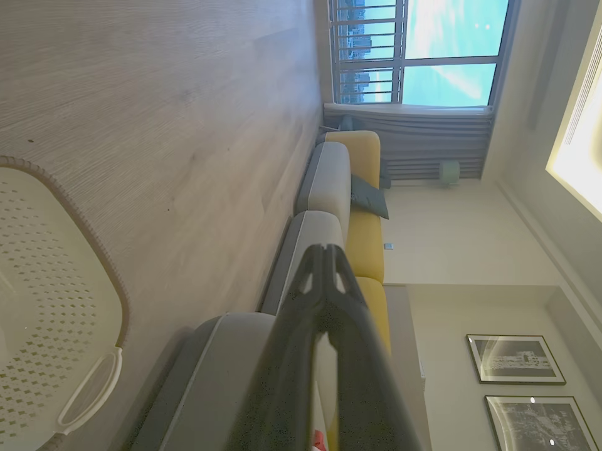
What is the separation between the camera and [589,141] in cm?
267.3

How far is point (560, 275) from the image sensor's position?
2502 millimetres

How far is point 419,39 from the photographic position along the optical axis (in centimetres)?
337.5

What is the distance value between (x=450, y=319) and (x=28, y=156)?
299.3 centimetres

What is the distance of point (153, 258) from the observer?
77.7 centimetres

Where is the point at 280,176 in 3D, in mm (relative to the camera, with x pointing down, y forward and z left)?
(-294, 1871, 124)

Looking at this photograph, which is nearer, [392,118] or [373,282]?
[373,282]

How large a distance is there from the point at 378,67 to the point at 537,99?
6.038 feet

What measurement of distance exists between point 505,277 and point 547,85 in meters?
2.147

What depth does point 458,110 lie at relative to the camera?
354.1 cm

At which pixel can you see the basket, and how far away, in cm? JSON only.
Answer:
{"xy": [27, 282], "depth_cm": 45.8}

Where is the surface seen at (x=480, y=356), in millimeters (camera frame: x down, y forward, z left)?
(1086, 2398, -1476)

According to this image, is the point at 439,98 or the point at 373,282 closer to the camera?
the point at 373,282

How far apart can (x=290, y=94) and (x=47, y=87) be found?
5.835ft

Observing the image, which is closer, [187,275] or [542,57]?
[187,275]

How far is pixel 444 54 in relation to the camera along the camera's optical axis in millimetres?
3413

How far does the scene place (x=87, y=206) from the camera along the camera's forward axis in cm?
58.8

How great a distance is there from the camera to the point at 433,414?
209.2 centimetres
